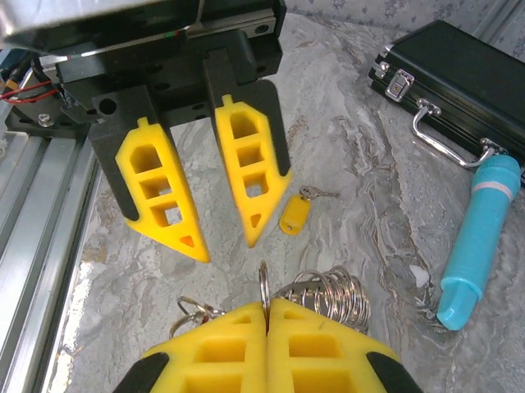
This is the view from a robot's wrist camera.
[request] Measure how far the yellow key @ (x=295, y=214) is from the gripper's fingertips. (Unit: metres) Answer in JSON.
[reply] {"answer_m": 0.215}
